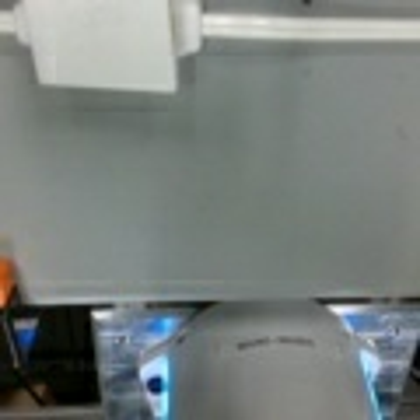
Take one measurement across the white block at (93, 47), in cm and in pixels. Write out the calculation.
Physical span ~ 4.2 cm
Edge pixels: (29, 47), (169, 47)
Span in the image = 169 - 29 = 140 px
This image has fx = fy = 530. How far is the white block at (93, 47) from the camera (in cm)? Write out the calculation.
Depth = focal length * physical span / span in the image = 530 * 4.2 / 140 = 15.9 cm
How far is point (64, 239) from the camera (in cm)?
22.5
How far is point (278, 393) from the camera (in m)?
0.33
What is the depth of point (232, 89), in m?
0.19
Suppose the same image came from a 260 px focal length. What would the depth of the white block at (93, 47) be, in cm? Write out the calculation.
Depth = focal length * physical span / span in the image = 260 * 4.2 / 140 = 7.8 cm
